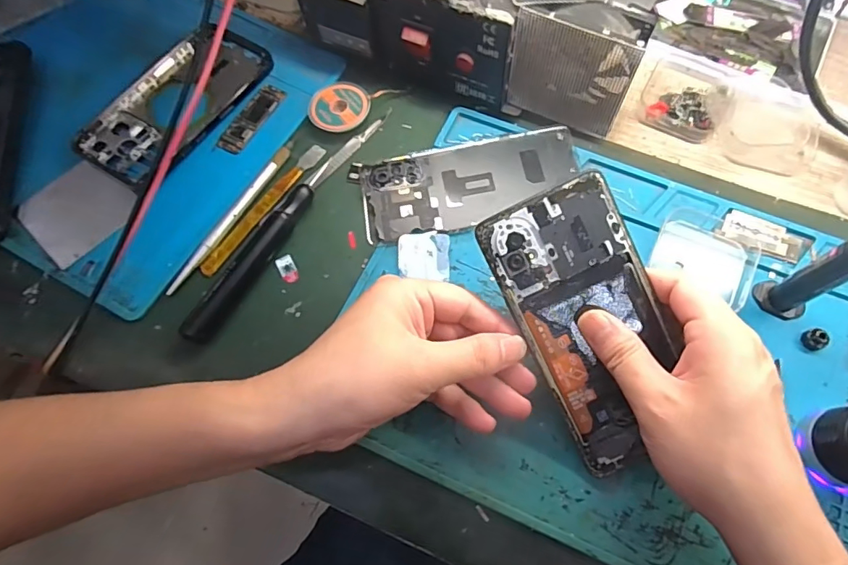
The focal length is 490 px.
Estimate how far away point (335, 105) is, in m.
0.364
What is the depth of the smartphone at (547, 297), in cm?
26.4
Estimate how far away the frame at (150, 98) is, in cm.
36.7
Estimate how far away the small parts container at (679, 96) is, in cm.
37.2
